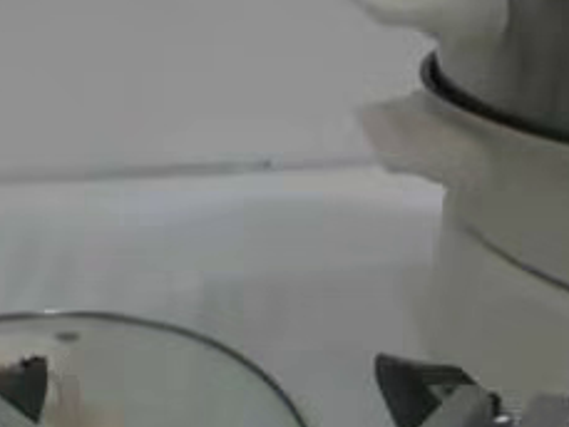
- Which is closer: the spot at x=446, y=88, the spot at x=26, y=16? Tell me briefly.
- The spot at x=446, y=88, by the look of it.
- Compare the spot at x=510, y=244 with the spot at x=68, y=53: which one is closer to the camera? Tell me briefly.
- The nearer one is the spot at x=510, y=244.
- Estimate the camera's range to the spot at x=222, y=90. Tell me briefly.
- Around 68 cm.
